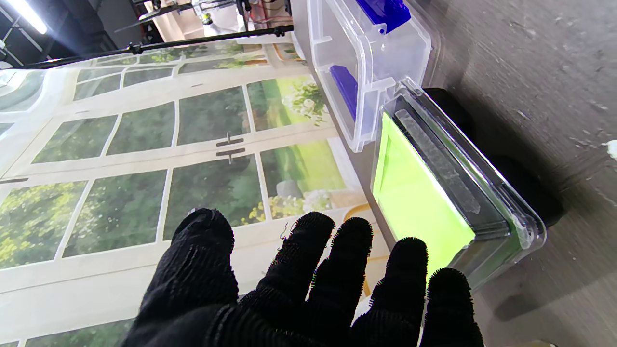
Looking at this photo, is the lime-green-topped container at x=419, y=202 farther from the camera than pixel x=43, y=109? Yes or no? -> no
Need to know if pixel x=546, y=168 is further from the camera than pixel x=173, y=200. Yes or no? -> no
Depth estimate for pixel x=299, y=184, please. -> The camera is 56.7 cm from pixel x=299, y=184.
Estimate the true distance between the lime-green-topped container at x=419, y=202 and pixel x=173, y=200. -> It's about 49.9 cm.
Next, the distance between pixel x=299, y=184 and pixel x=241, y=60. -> Best guess: 59.6 cm.
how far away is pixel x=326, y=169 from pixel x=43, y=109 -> Best guess: 87.5 cm.
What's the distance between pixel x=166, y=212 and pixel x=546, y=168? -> Somewhere around 56.4 cm.
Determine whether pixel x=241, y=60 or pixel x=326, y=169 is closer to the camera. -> Pixel x=326, y=169 is in front.
